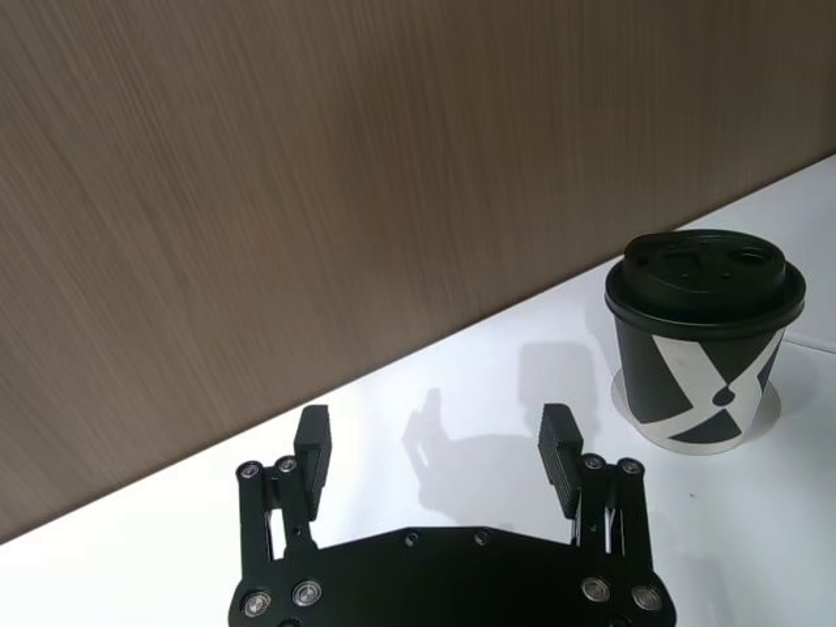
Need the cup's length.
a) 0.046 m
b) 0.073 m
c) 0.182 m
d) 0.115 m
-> d
